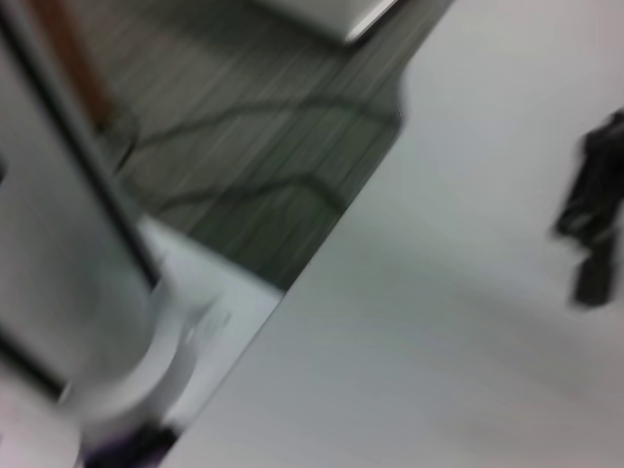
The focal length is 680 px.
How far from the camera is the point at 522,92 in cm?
43.4

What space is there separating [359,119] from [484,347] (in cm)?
106.5

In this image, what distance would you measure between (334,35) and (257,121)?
272mm

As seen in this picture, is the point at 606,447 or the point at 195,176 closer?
the point at 606,447

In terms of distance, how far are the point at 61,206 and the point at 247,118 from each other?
0.86 metres

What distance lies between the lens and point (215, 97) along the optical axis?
1417mm

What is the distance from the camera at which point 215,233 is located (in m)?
1.24

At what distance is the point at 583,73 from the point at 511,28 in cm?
5.8

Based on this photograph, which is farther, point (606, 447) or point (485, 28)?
point (485, 28)

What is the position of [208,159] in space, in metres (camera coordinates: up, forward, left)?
(0.146, 1.331, 0.201)

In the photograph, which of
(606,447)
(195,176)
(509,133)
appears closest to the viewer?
(606,447)

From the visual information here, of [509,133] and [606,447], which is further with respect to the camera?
[509,133]

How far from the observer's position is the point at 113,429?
76.1 cm

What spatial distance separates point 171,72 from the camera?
146.5 centimetres

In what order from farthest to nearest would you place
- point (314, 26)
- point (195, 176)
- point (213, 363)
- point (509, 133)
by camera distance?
point (314, 26) > point (195, 176) > point (213, 363) > point (509, 133)

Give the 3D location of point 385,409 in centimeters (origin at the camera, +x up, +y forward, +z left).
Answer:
(-8.5, 32.9, -3.6)

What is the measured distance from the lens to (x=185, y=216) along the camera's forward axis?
1.26m

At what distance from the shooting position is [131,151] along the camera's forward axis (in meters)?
1.36

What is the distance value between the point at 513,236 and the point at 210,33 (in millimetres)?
1276

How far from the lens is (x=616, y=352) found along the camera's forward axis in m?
0.34

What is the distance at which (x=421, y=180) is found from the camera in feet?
1.31

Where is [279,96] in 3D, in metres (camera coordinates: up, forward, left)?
(0.284, 1.408, 0.067)

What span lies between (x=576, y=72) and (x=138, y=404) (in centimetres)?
55.9
